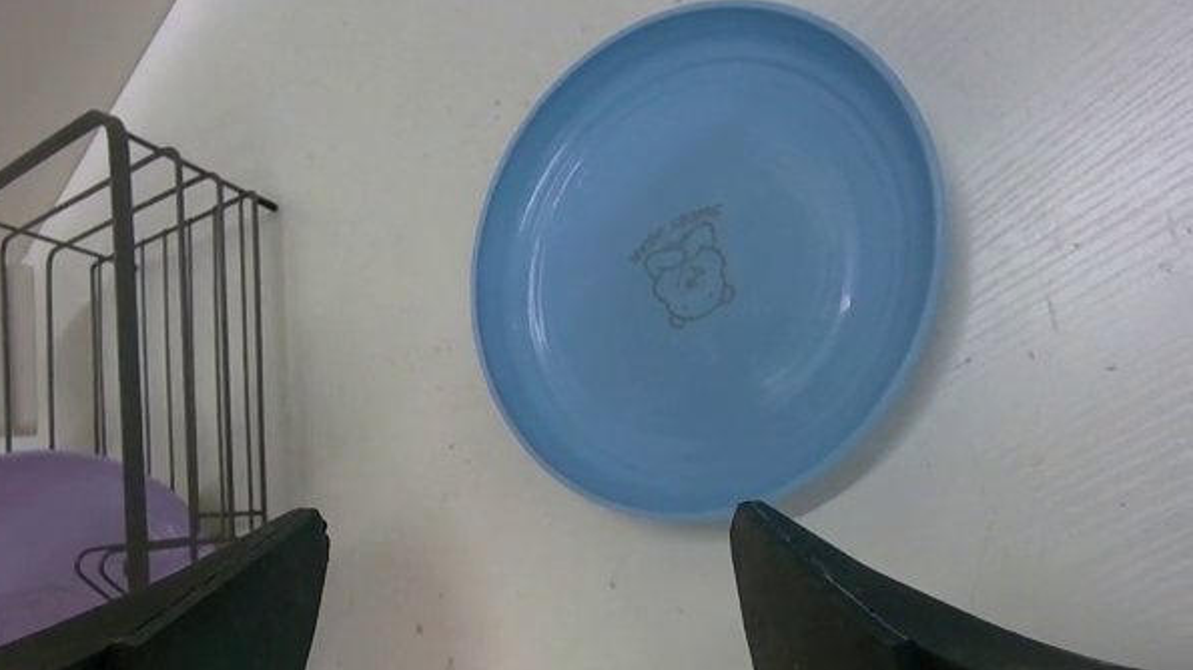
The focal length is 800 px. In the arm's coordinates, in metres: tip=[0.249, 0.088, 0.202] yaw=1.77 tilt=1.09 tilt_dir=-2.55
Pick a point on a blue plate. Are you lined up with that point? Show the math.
Blue plate: pixel (708, 243)
Going straight down, the gripper lands at: (835, 499)
Gap right in the picture: about -0.044 m
Gap up in the picture: about 0.103 m
Picture right, in the arm's axes = (cos(yaw), sin(yaw)) = (cos(1.77), sin(1.77)) = (-0.198, 0.980)
Picture up, in the arm's axes = (-sin(yaw), cos(yaw)) = (-0.980, -0.198)
Move = gap right * picture right + gap up * picture up = -0.044 * (-0.198, 0.980) + 0.103 * (-0.980, -0.198) = (-0.092, -0.064) m
Goal = tip + move = (0.249, 0.088) + (-0.092, -0.064) = (0.157, 0.024) m
Distance to move = sqrt((-0.092)^2 + (-0.064)^2) = 0.112 m
Lined up (within 0.02 m)? 0.112 >= 0.02, so no
